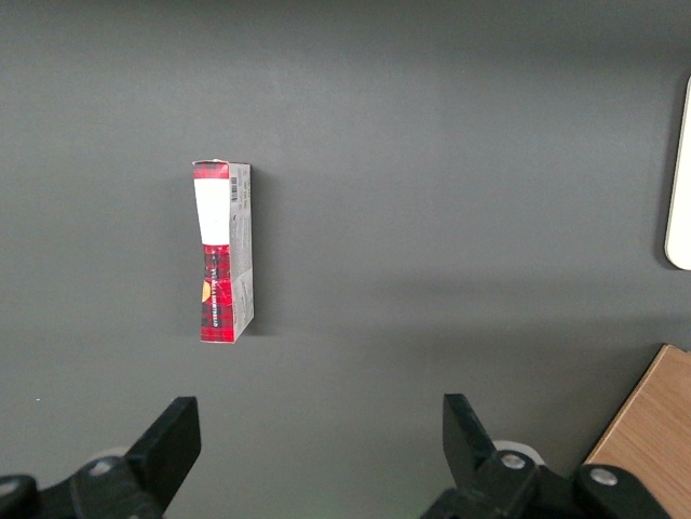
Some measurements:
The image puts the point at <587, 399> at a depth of 23.6 inches.
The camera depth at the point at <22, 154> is 20.5 inches.
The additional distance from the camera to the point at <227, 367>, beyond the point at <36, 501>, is 19.5 inches.
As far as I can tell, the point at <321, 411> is 23.7 inches from the camera.
